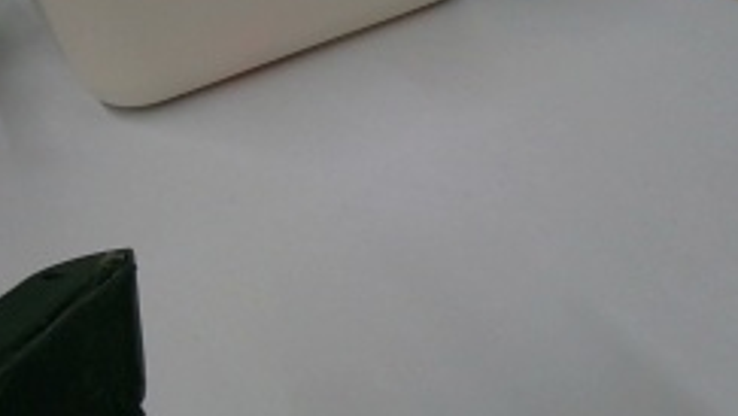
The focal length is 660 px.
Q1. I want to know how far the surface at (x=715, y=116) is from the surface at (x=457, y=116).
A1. 0.120 meters

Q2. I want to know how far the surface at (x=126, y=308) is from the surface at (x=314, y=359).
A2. 0.148 meters

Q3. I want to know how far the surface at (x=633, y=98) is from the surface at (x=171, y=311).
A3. 0.232 meters

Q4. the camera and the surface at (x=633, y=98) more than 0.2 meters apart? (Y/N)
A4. Y

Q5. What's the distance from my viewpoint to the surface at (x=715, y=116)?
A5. 0.299 meters

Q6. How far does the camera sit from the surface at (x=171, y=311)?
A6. 0.248 meters

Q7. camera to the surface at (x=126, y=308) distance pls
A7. 0.083 meters

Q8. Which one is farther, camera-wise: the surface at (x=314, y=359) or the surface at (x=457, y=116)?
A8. the surface at (x=457, y=116)

